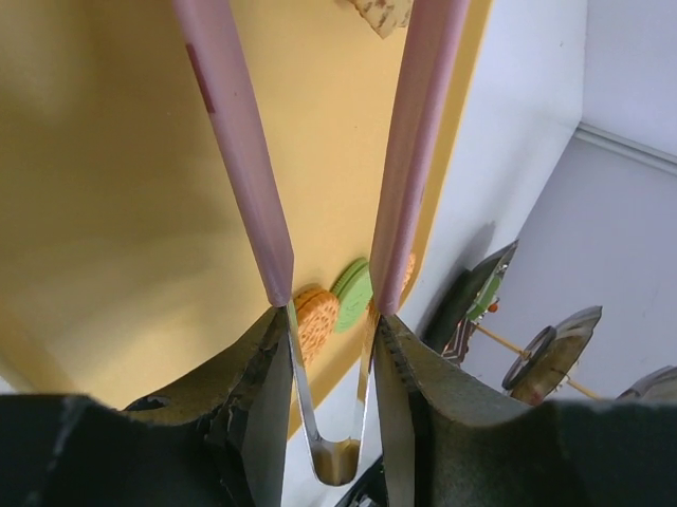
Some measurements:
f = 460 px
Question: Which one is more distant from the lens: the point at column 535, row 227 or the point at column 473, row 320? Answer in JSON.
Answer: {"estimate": "point at column 535, row 227"}

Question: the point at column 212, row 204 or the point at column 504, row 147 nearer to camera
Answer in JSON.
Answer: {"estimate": "point at column 212, row 204"}

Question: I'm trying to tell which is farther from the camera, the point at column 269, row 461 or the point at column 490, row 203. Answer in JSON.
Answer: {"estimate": "point at column 490, row 203"}

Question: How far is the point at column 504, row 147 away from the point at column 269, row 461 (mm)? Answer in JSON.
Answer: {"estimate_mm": 412}

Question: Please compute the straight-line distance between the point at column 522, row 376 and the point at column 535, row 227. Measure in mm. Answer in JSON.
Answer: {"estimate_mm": 444}

